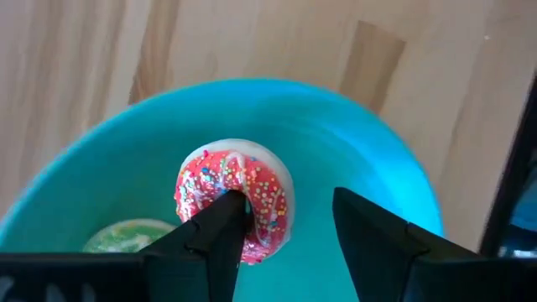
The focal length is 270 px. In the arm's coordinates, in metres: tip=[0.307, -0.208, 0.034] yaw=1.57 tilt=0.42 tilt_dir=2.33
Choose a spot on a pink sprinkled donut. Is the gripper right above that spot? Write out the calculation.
Pink sprinkled donut: pixel (267, 195)
Going straight down, the gripper lands at: (295, 201)
Offset right in the image: about -0.014 m
Offset up in the image: about 0.006 m
Image right, in the arm's axes = (cos(yaw), sin(yaw)) = (cos(1.57), sin(1.57)) = (0.001, 1.000)
Image up, in the arm's axes = (-sin(yaw), cos(yaw)) = (-1.000, 0.001)
Move = offset right * image right + offset up * image up = -0.014 * (0.001, 1.000) + 0.006 * (-1.000, 0.001) = (-0.006, -0.014) m
Target = tip + move = (0.307, -0.208) + (-0.006, -0.014) = (0.301, -0.222) m
Distance to move = sqrt((-0.006)^2 + (-0.014)^2) = 0.015 m
Lined up (within 0.02 m)? 0.015 < 0.02, so yes
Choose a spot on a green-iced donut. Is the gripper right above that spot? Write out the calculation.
Green-iced donut: pixel (128, 235)
Going straight down, the gripper lands at: (295, 201)
Offset right in the image: about -0.063 m
Offset up in the image: about -0.012 m
Image right, in the arm's axes = (cos(yaw), sin(yaw)) = (cos(1.57), sin(1.57)) = (0.001, 1.000)
Image up, in the arm's axes = (-sin(yaw), cos(yaw)) = (-1.000, 0.001)
Move = offset right * image right + offset up * image up = -0.063 * (0.001, 1.000) + (-0.012) * (-1.000, 0.001) = (0.012, -0.063) m
Target = tip + move = (0.307, -0.208) + (0.012, -0.063) = (0.319, -0.271) m
Distance to move = sqrt(0.012^2 + (-0.063)^2) = 0.064 m
Lined up (within 0.02 m)? 0.064 >= 0.02, so no
